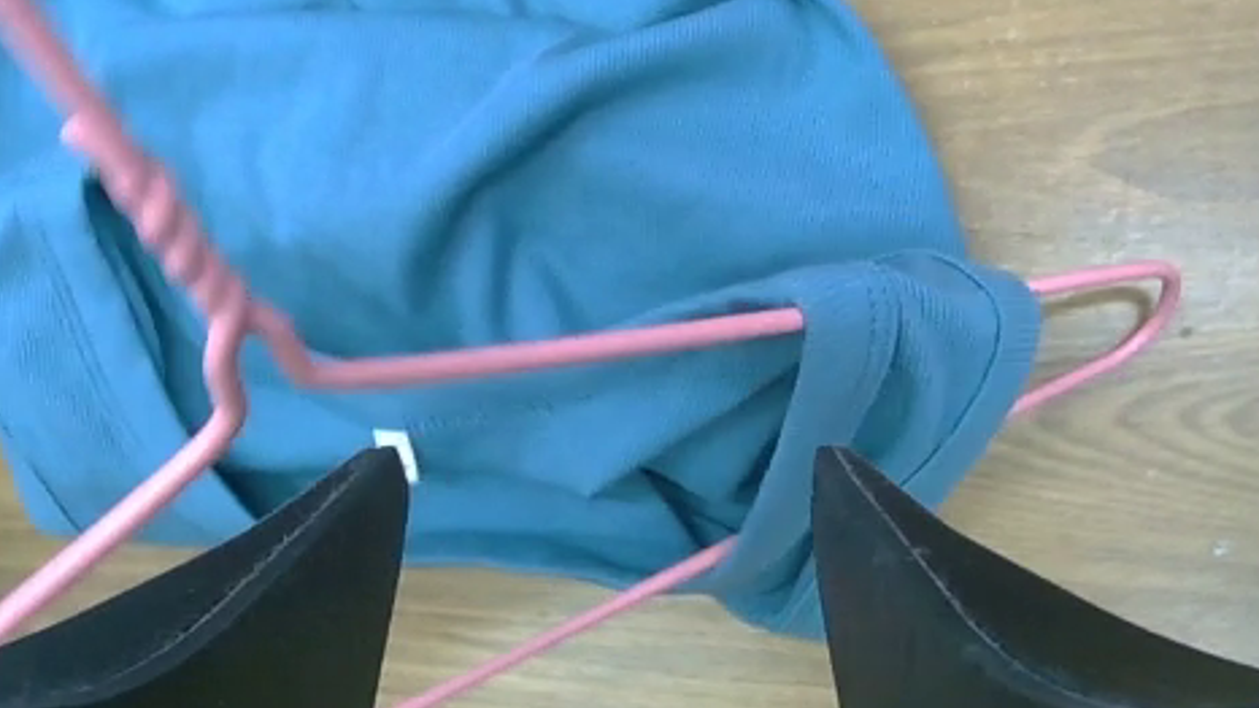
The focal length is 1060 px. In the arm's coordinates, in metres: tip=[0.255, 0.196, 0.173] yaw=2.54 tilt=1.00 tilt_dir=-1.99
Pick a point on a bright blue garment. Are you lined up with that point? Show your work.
Bright blue garment: pixel (493, 93)
Spot straight below the gripper: (768, 458)
Gap right in the image ≈ -0.069 m
Gap up in the image ≈ 0.099 m
Image right, in the arm's axes = (cos(yaw), sin(yaw)) = (cos(2.54), sin(2.54)) = (-0.824, 0.566)
Image up, in the arm's axes = (-sin(yaw), cos(yaw)) = (-0.566, -0.824)
Move = gap right × image right + gap up × image up = -0.069 × (-0.824, 0.566) + 0.099 × (-0.566, -0.824) = (0.001, -0.121) m
Goal = tip + move = (0.255, 0.196) + (0.001, -0.121) = (0.256, 0.075) m
Length of the move = √(0.001² + (-0.121)²) = 0.121 m
Lined up (within 0.02 m)? 0.121 ≥ 0.02, so no
